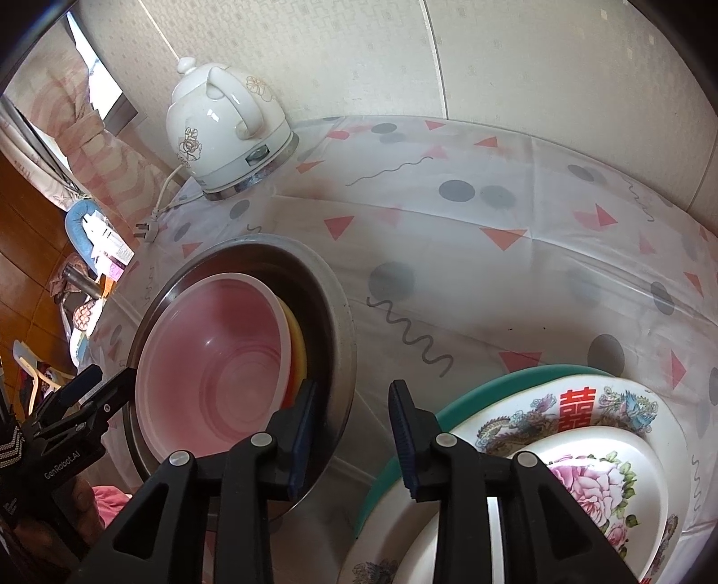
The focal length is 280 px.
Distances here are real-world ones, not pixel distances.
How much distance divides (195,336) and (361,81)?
34.4cm

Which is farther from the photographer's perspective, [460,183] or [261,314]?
[460,183]

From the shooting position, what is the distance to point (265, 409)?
6.16 inches

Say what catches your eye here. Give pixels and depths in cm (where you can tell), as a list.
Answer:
- rose-print plate [597,489]
- green plate [493,391]: 12.3 cm
- dragon-print plate [579,418]: 8.8 cm

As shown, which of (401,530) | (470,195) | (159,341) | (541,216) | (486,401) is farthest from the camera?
(470,195)

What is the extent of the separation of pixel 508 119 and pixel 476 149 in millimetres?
87

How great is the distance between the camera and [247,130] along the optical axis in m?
0.223

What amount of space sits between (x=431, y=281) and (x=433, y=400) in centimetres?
7.5

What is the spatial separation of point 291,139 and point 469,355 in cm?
33.4

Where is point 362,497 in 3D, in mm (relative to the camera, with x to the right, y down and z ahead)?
(5, 100, 128)

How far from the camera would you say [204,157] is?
0.247 meters

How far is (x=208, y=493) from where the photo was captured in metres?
0.062

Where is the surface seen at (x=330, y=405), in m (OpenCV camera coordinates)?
(-0.009, 0.036, 0.104)

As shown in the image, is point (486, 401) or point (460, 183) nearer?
point (486, 401)

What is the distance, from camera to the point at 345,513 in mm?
125

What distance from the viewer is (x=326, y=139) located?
29.5 centimetres

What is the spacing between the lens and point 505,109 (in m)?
0.218

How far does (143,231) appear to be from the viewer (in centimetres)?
31.6
